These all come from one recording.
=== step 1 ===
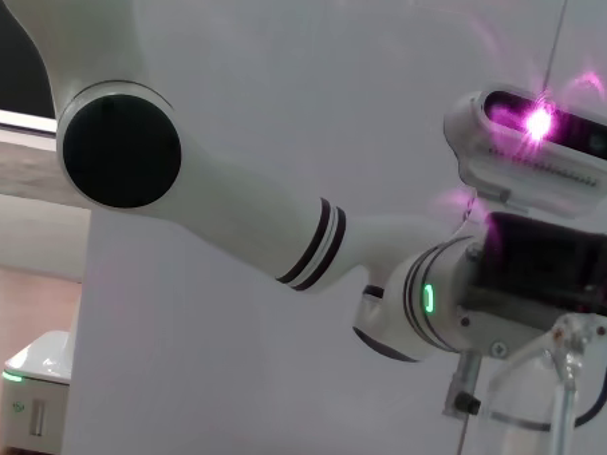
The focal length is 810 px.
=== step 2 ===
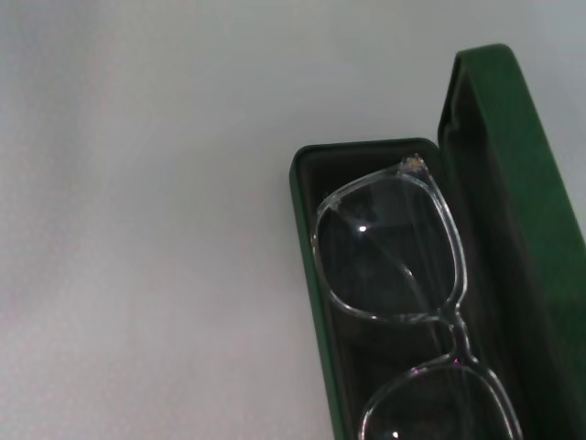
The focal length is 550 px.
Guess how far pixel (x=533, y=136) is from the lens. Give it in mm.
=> 170 mm
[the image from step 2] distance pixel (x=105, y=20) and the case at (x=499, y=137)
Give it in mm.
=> 182 mm
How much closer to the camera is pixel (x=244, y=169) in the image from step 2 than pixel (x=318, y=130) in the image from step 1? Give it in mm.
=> 497 mm
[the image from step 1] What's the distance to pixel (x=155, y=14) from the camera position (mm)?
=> 738 mm
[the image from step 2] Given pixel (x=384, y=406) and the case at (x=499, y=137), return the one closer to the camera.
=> the case at (x=499, y=137)
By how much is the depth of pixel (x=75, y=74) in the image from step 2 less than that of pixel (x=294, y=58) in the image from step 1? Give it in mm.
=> 487 mm
